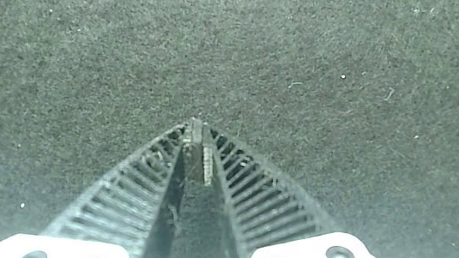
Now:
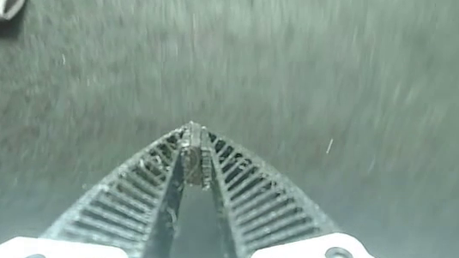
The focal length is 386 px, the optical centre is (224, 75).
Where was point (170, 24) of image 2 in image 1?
out of view
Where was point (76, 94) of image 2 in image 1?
[69, 46]
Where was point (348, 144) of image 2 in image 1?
[364, 70]
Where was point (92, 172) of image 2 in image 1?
[96, 124]
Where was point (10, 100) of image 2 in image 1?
[3, 59]
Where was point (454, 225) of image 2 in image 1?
out of view
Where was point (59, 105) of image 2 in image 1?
[53, 60]
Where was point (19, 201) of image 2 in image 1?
[29, 158]
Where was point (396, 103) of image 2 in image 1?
[417, 19]
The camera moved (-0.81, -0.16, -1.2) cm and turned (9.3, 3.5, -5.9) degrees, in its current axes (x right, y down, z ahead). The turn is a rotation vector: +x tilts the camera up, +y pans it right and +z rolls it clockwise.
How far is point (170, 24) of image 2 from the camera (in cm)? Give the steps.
In image 1: out of view, so can't triangulate
Depth ≈ 16.1 cm
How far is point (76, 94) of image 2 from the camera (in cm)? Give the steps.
In image 1: (69, 46)
Lens distortion: small
Corrected for the turn = (69, 46) rotated by (-9.3, -3.5, 5.9) degrees = (42, 91)
Shift in x = 42 - 76 = -34 px
Pixels from centre = 42 - 224 = -182 px
Depth = (focal length · move right - pixels from centre · move ahead) / shift = (386 · (-0.81) - (-182) · (-1.2)) / (-34) = (-312.66 - 218.4) / (-34) = -531.06 / (-34) = 15.6 cm
